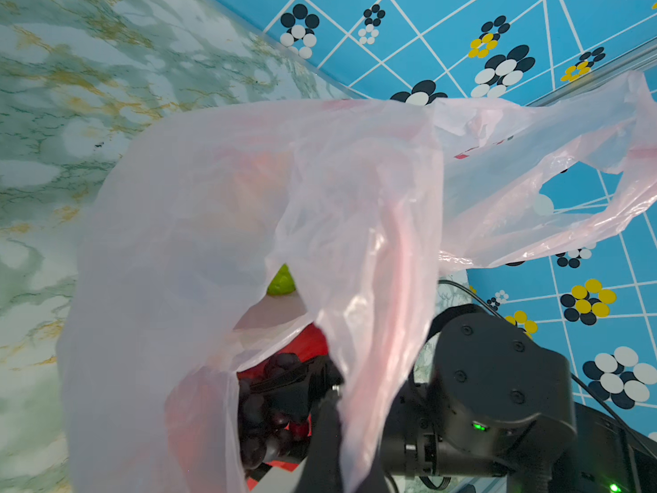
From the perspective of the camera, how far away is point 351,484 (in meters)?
0.068

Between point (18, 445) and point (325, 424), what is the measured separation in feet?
0.916

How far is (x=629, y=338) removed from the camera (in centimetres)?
60.4

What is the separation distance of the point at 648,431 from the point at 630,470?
61.3 centimetres

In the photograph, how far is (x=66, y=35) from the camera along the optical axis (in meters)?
0.301

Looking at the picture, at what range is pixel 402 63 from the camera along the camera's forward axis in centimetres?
60.8

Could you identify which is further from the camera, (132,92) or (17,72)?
(132,92)

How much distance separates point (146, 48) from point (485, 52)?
2.016 ft

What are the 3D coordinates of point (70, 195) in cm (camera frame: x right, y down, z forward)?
(-23.4, -4.4, 27.6)

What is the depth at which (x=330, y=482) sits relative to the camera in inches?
2.64

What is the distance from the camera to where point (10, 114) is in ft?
0.856

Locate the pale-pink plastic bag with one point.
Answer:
(217, 216)

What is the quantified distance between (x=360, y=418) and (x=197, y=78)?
1.427 ft

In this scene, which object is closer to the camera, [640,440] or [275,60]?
[640,440]

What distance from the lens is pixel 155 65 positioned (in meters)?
0.356

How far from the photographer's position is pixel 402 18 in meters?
0.519

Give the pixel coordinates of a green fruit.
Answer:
(281, 282)

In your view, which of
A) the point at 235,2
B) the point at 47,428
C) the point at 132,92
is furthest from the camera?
the point at 235,2

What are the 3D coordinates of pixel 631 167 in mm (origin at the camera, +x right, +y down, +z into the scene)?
(193, -47, 185)
